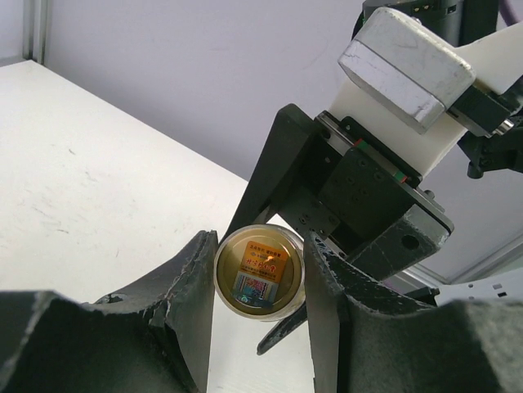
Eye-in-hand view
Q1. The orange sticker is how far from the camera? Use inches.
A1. The z-distance from the camera to the orange sticker is 5.1 inches.

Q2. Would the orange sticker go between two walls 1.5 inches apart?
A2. Yes

